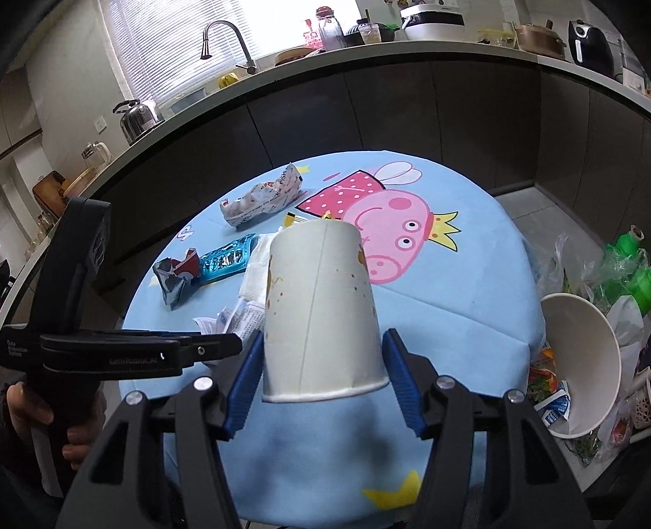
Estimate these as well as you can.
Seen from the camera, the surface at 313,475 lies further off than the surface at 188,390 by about 5.5 centimeters.
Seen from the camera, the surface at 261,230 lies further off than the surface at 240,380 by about 27.2 centimeters.
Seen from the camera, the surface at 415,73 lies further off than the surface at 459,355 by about 52.2 centimeters.
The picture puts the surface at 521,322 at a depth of 15.2 centimeters.
